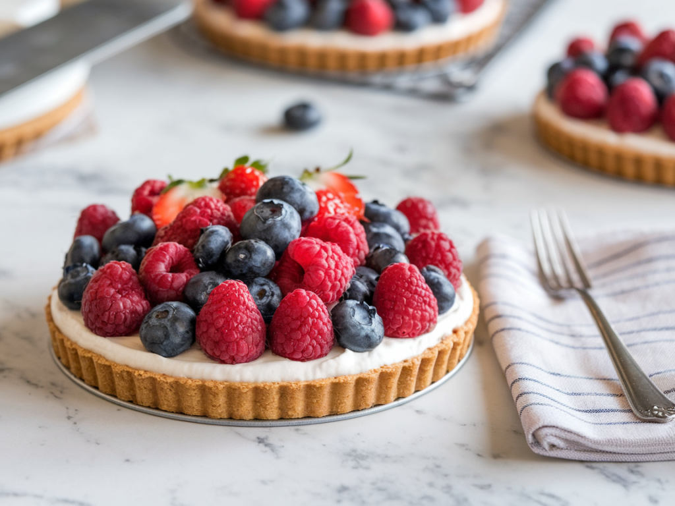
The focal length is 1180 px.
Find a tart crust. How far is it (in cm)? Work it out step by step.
Location: (264, 392)
Edges: (72, 371), (453, 368)
Apparent span = √((453 - 72)² + (371 - 368)²) = 381 px
Actual span ≈ 11.9 cm
Distance from the camera = focal length · actual span / apparent span = 1180 · 11.9 / 381 = 36.9 cm
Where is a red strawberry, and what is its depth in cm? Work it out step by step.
Location: (180, 199)
Edges: (150, 216), (211, 182)
Apparent span = √((211 - 150)² + (216 - 182)²) = 70 px
Actual span ≈ 2.4 cm
Distance from the camera = focal length · actual span / apparent span = 1180 · 2.4 / 70 = 40.5 cm
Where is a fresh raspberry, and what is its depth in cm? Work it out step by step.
Location: (197, 222)
Edges: (152, 242), (230, 209)
Apparent span = √((230 - 152)² + (242 - 209)²) = 85 px
Actual span ≈ 2.8 cm
Distance from the camera = focal length · actual span / apparent span = 1180 · 2.8 / 85 = 38.9 cm
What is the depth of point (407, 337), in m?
0.375
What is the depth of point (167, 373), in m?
0.361
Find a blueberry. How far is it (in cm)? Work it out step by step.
Location: (291, 195)
Edges: (263, 184), (318, 206)
Apparent span = √((318 - 263)² + (206 - 184)²) = 59 px
Actual span ≈ 2.0 cm
Distance from the camera = focal length · actual span / apparent span = 1180 · 2.0 / 59 = 40.0 cm
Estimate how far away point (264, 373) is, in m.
0.359
